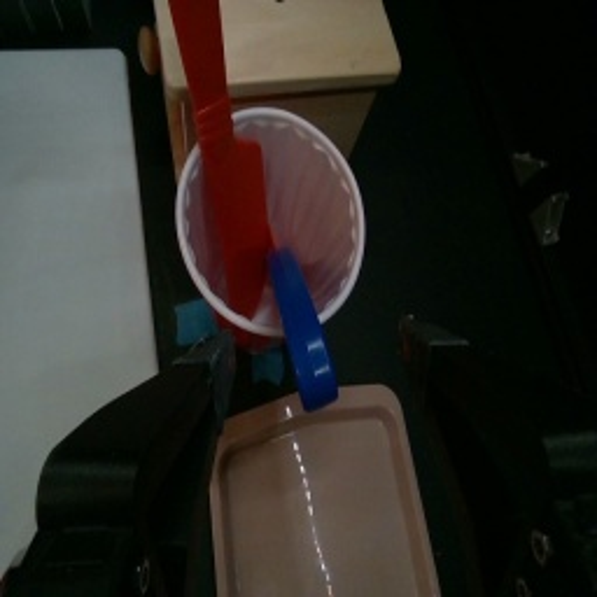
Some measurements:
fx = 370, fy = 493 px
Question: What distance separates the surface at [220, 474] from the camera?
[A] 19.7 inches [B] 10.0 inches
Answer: B

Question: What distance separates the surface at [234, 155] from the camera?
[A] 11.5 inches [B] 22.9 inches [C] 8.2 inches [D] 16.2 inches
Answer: C

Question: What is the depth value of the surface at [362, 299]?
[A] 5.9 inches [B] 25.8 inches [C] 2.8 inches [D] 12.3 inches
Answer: D

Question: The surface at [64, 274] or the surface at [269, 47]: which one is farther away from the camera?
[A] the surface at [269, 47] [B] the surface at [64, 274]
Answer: B

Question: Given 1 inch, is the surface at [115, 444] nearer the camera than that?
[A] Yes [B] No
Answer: B

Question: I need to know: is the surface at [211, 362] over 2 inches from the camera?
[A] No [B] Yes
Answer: B

